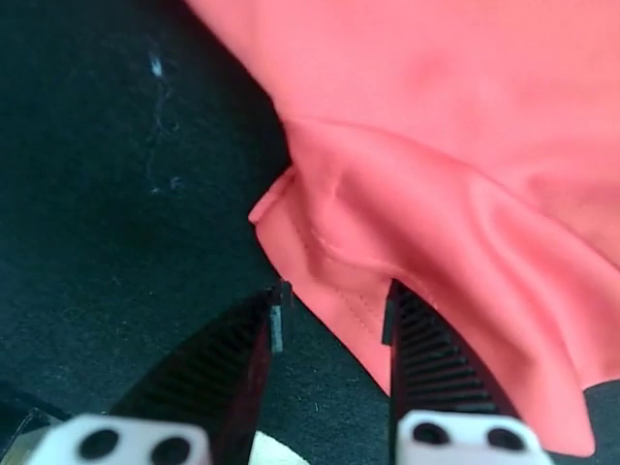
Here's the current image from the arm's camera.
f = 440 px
Under 9 inches from the camera, point (x=397, y=81)? -> Yes.
Which is nearer in depth, point (x=315, y=395) or point (x=552, y=444)? -> Should be point (x=552, y=444).
Is point (x=511, y=70) at less than 2.5 inches from the camera? -> No.
Determine the distance from point (x=552, y=444) to point (x=472, y=374). [inches] -> That's roughly 2.6 inches.
camera to point (x=548, y=234) distance pls
[inches] -> It's about 4.7 inches away.
